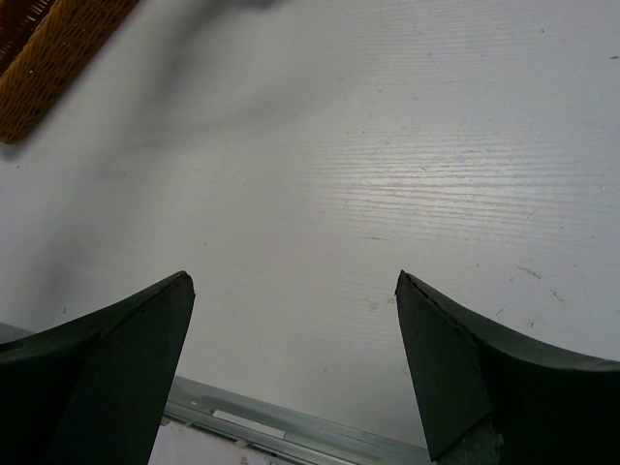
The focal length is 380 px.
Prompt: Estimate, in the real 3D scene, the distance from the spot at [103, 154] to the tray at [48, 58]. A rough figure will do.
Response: I get 13 centimeters.

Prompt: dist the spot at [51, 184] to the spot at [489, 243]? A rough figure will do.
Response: Just about 51 centimeters.

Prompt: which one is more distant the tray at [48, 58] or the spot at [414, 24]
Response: The tray at [48, 58] lies farther out.

